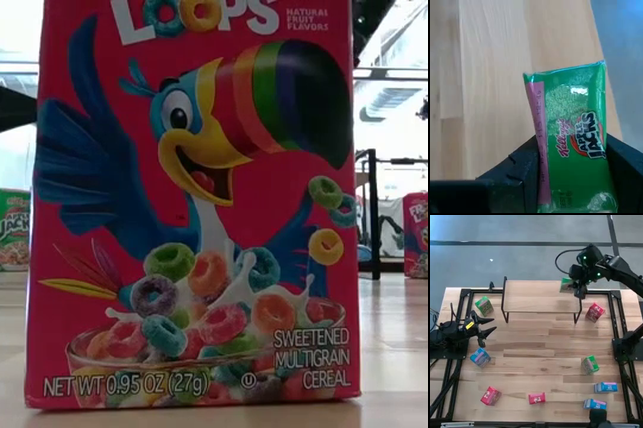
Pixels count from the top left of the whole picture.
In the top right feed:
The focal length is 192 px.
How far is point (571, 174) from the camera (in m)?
0.080
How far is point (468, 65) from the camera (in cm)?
24.1
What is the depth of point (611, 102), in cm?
26.5
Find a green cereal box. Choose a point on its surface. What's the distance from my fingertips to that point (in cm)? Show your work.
Where the fingertips would meet: at (572, 139), depth ≈ 10.9 cm
Green cereal box: at (571, 148), depth ≈ 8.1 cm
Ahead = object depth − fingertip depth = 8.1 − 10.9 = -2.8 cm
Right of the fingertips ≈ -0.3 cm
Down from the fingertips ≈ -0.1 cm
Straight-line distance = √(ahead² + right² + down²) = √((-2.8)² + (-0.3)² + (-0.1)²) = 2.8 cm
